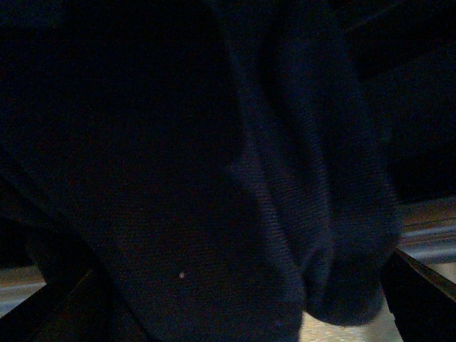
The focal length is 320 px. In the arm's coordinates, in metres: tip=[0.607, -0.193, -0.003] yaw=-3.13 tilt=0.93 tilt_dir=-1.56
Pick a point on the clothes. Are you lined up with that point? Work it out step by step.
Clothes: at (224, 204)
Going straight down, the gripper lands at: (247, 250)
Error right in the picture ≈ -0.009 m
Error up in the picture ≈ 0.005 m
Picture right, in the arm's axes = (cos(yaw), sin(yaw)) = (cos(-3.13), sin(-3.13)) = (-1.000, -0.012)
Picture up, in the arm's axes = (-sin(yaw), cos(yaw)) = (0.012, -1.000)
Move = error right × picture right + error up × picture up = -0.009 × (-1.000, -0.012) + 0.005 × (0.012, -1.000) = (0.009, -0.005) m
New position = tip + move = (0.607, -0.193) + (0.009, -0.005) = (0.616, -0.198) m
Length of the move = √(0.009² + (-0.005)²) = 0.010 m
Lined up (within 0.02 m)? 0.010 < 0.02, so yes
